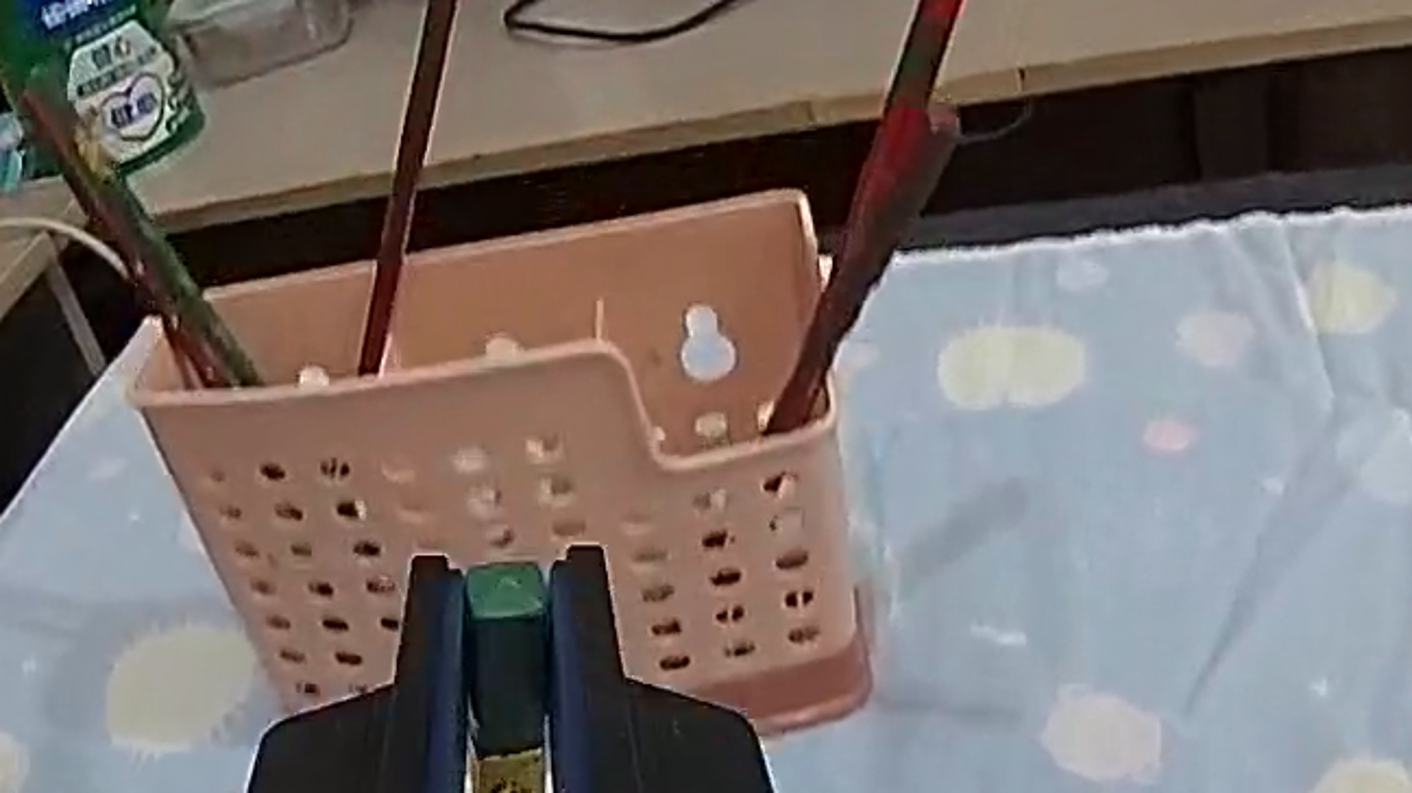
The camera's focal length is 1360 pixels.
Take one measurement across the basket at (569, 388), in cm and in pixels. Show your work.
True size ≈ 17.9 cm
Opposite edges: (213, 557), (840, 450)
Apparent size = √((840 - 213)² + (557 - 450)²) = 636 px
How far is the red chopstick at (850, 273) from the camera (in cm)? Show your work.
True size ≈ 9.7 cm
Opposite edges: (770, 434), (933, 107)
Apparent size = √((933 - 770)² + (434 - 107)²) = 365 px
Distance from the camera = focal length · true size / apparent size = 1360 · 9.7 / 365 = 36.1 cm
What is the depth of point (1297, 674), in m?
0.332
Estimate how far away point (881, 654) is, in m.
0.393
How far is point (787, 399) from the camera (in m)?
0.355
